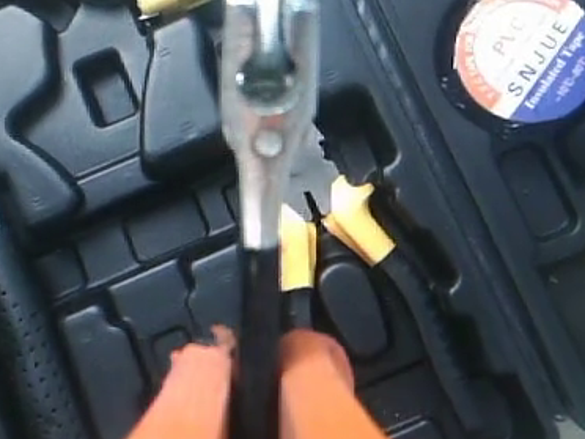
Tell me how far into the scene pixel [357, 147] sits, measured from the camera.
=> Approx. 28.2 centimetres
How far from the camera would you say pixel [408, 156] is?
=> Approx. 26.5 centimetres
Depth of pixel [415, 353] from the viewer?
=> Approx. 27.5 centimetres
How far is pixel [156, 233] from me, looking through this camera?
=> Approx. 28.3 centimetres
